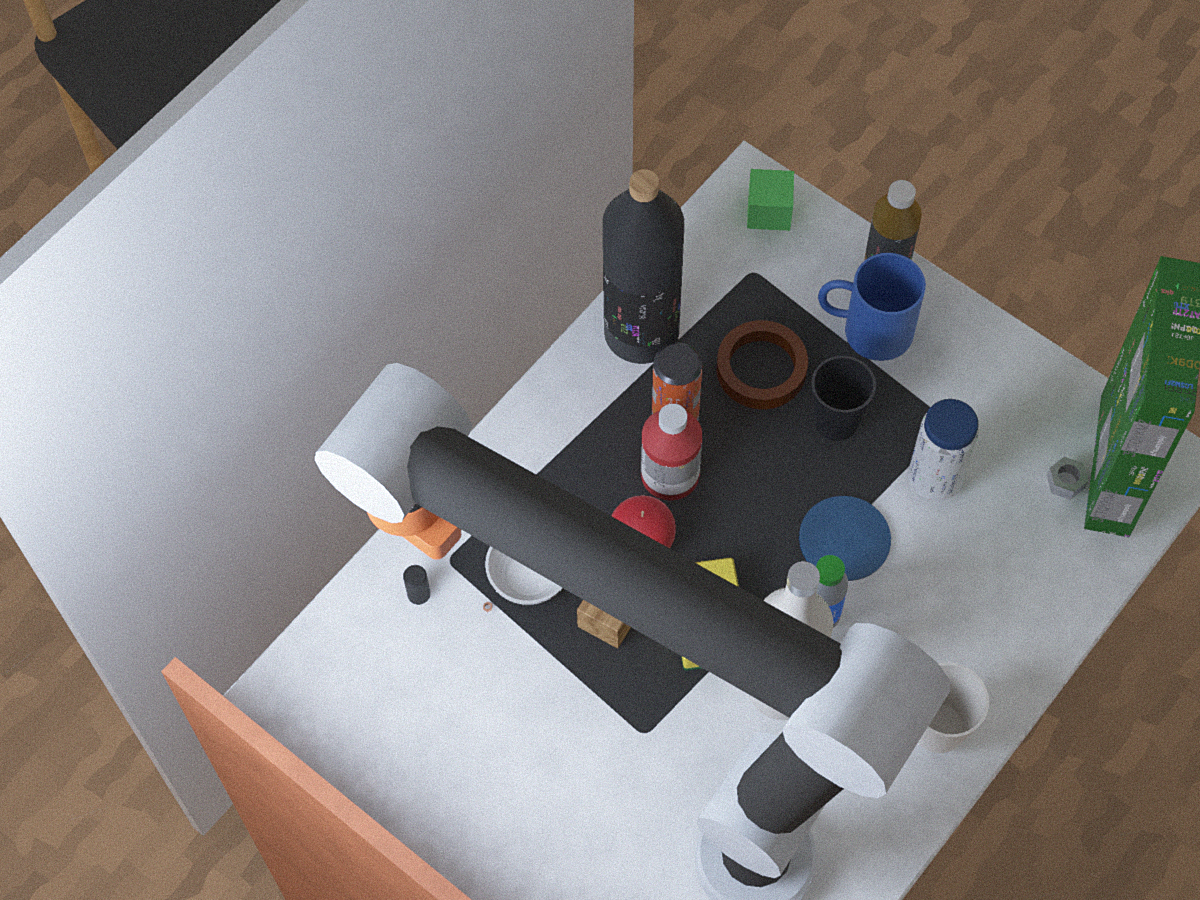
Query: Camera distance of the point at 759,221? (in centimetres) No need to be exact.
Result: 254 cm
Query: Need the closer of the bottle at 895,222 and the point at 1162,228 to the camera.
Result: the bottle at 895,222
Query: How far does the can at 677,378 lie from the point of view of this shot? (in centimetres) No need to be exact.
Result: 231 cm
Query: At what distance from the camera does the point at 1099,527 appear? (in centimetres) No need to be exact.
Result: 236 cm
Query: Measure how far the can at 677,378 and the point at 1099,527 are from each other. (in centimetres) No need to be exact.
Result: 50 cm
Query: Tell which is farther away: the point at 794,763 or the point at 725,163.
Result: the point at 725,163
